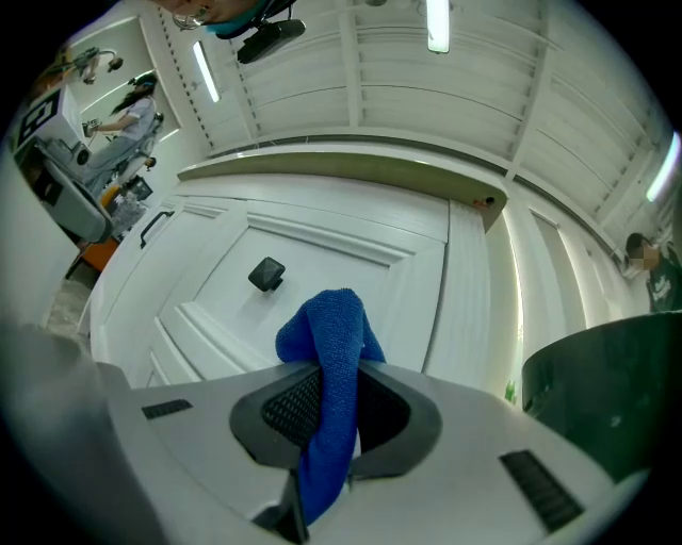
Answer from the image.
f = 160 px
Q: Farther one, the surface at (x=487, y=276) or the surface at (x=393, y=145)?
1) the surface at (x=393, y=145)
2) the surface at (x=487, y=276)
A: 1
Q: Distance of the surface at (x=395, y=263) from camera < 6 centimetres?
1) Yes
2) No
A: 2
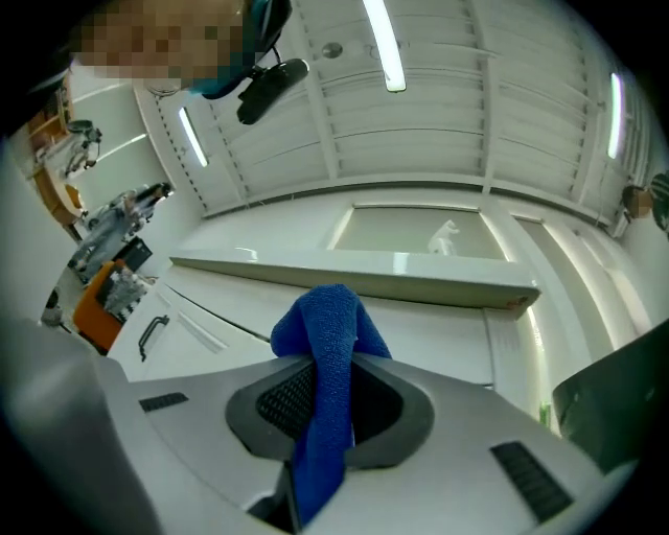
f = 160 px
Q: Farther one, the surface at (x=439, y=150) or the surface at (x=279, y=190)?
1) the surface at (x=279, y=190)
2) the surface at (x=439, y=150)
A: 1
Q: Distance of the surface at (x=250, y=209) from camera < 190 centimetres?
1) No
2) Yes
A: 1
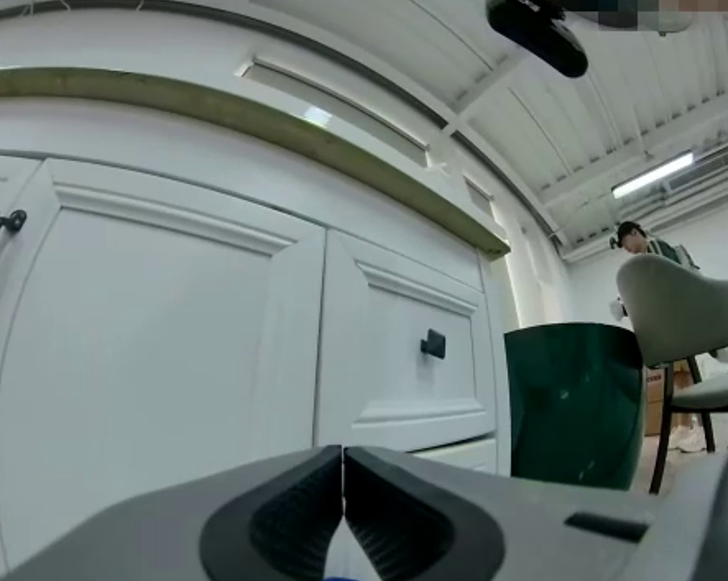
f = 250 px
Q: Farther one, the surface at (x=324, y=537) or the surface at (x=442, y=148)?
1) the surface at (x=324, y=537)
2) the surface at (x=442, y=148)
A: 2
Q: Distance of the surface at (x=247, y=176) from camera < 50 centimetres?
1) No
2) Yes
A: 2
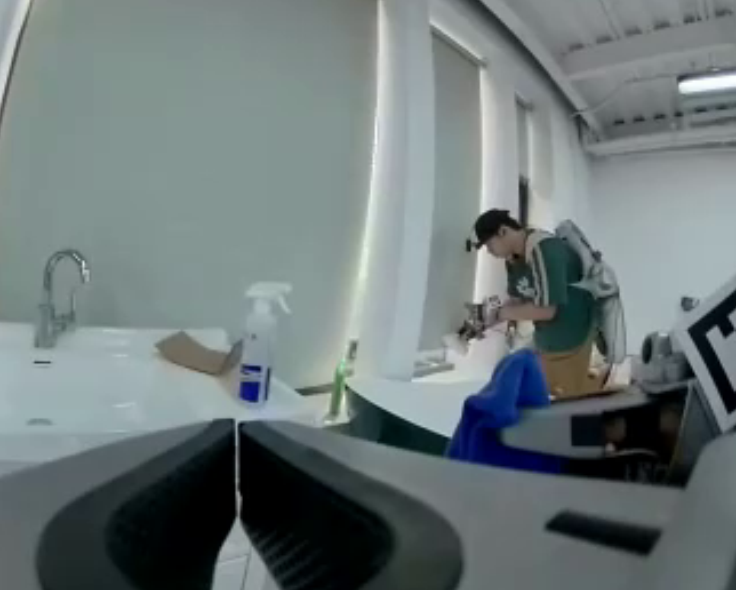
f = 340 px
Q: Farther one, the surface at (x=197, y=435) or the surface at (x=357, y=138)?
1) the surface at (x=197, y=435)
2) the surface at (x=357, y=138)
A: 2
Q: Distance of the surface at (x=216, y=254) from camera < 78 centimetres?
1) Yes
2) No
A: 2
